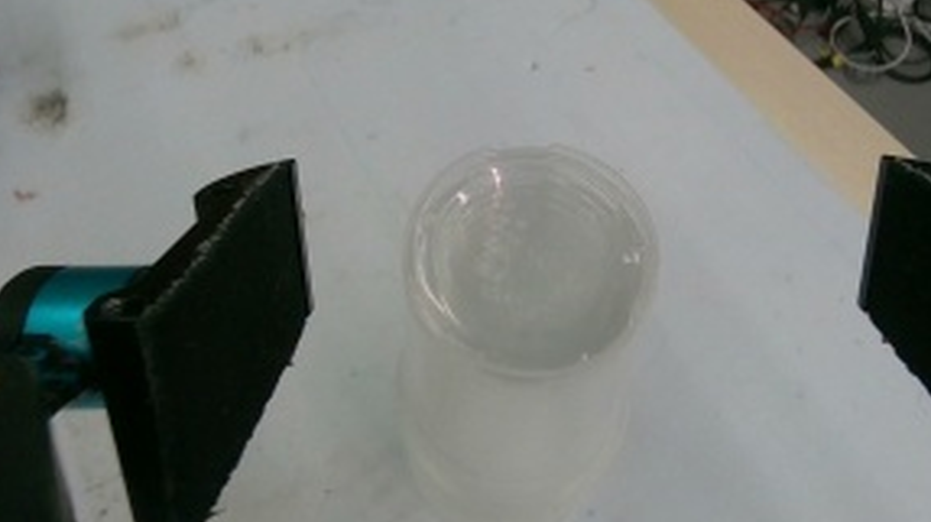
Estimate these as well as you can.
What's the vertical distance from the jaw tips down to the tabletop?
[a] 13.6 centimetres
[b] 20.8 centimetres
[b] 20.8 centimetres
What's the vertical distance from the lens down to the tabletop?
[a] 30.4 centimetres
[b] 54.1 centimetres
[a] 30.4 centimetres
